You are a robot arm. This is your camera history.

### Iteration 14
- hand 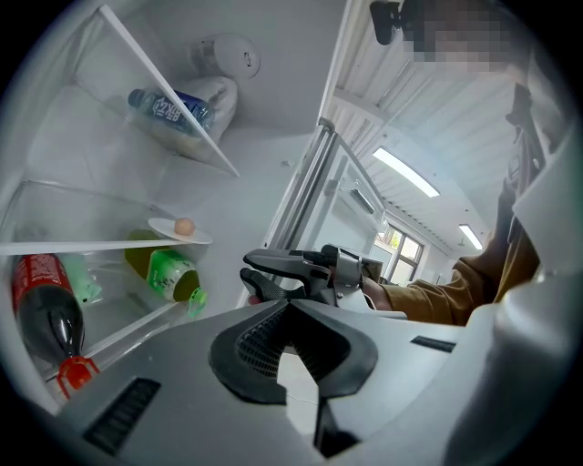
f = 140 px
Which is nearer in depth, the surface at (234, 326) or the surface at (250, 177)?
the surface at (234, 326)
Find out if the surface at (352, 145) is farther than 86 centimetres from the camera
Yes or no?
yes
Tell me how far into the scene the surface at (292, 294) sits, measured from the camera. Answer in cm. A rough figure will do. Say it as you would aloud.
eighteen centimetres
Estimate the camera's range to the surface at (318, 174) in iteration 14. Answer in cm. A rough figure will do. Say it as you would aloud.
thirty-seven centimetres
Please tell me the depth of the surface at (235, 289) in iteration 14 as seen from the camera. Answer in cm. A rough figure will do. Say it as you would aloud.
thirty-five centimetres

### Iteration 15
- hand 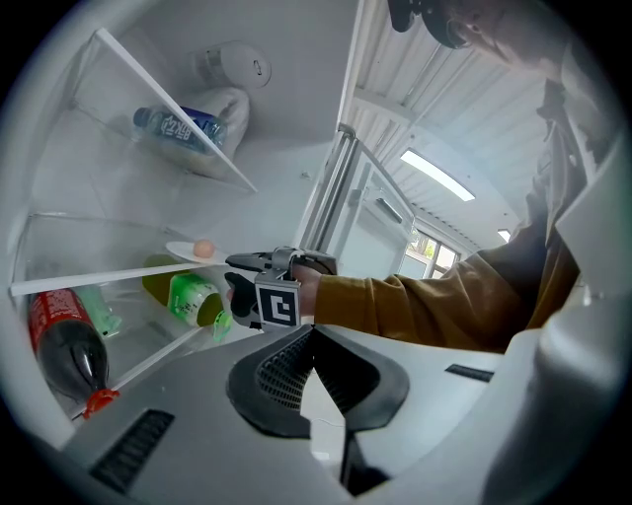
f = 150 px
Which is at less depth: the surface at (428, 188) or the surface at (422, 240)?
the surface at (428, 188)
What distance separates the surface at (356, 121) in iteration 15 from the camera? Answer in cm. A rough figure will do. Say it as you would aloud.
one hundred fifty-six centimetres
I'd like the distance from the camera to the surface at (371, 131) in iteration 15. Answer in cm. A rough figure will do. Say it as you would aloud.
one hundred sixty-four centimetres
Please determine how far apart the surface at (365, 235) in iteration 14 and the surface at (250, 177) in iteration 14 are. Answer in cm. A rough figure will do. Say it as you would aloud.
fifty-three centimetres
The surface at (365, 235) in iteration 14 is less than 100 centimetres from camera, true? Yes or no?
yes
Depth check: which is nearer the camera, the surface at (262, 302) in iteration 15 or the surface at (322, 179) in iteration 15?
the surface at (262, 302) in iteration 15
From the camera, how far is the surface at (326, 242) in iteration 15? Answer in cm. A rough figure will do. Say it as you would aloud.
thirty-eight centimetres
